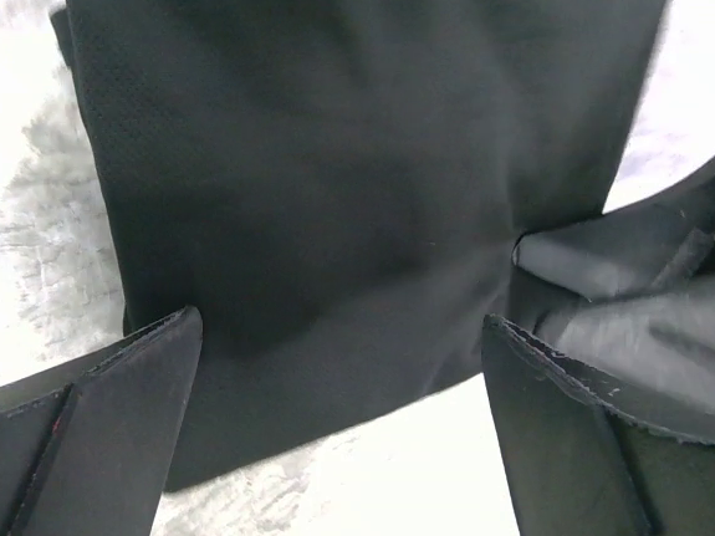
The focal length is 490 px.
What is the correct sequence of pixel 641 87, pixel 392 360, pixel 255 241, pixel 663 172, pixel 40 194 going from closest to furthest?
pixel 40 194 → pixel 255 241 → pixel 392 360 → pixel 641 87 → pixel 663 172

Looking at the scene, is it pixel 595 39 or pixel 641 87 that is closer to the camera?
pixel 595 39

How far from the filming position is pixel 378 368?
0.23m

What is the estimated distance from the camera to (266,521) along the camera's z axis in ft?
0.79

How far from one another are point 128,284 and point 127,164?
4.1 cm

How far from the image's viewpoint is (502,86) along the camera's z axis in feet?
0.70

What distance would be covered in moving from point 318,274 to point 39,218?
96 millimetres

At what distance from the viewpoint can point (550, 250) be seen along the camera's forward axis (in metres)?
0.24

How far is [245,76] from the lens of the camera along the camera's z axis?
0.502 ft

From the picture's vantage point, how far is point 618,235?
0.23 m

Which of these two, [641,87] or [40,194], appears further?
[641,87]

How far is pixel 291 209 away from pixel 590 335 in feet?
0.37

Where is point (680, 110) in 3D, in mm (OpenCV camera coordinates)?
(211, -103, 314)

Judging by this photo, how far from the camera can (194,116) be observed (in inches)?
5.83

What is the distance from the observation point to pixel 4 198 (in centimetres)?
13.9

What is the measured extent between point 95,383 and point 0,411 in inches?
0.75

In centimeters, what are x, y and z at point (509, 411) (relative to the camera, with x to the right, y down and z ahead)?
(3.8, 3.6, 12.1)

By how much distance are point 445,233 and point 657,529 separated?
0.544 ft

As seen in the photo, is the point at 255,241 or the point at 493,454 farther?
the point at 493,454

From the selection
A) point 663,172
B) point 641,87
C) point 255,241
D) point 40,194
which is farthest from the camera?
point 663,172

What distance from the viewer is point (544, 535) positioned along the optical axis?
9.8cm

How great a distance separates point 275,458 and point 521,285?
0.497 ft

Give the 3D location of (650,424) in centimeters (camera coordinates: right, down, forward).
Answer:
(4.2, 2.2, 6.8)
